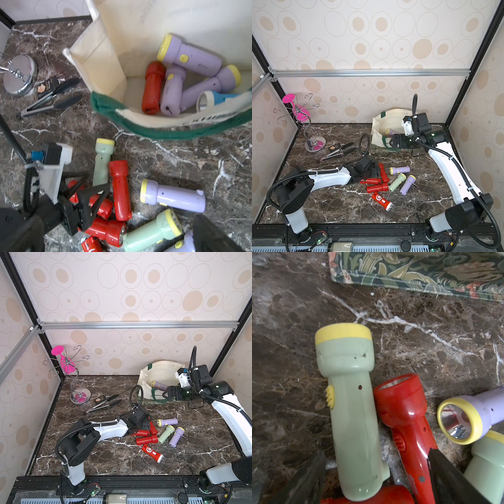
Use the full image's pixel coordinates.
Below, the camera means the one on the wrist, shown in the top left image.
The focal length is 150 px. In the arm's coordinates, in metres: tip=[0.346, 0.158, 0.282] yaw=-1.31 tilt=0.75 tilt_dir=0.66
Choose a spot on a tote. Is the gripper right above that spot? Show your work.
Tote: at (100, 59)
Going straight down, the gripper lands at: (157, 189)
Error right in the image: about -0.060 m
Error up in the image: about 0.186 m
Image right, in the arm's axes = (cos(yaw), sin(yaw)) = (cos(-1.31), sin(-1.31)) = (0.258, -0.966)
Image up, in the arm's axes = (-sin(yaw), cos(yaw)) = (0.966, 0.258)
Move = error right * image right + error up * image up = -0.060 * (0.258, -0.966) + 0.186 * (0.966, 0.258) = (0.164, 0.106) m
Goal = tip + move = (0.346, 0.158) + (0.164, 0.106) = (0.510, 0.264) m
Distance to move = sqrt(0.164^2 + 0.106^2) = 0.195 m
Lined up (within 0.02 m)? 0.195 >= 0.02, so no
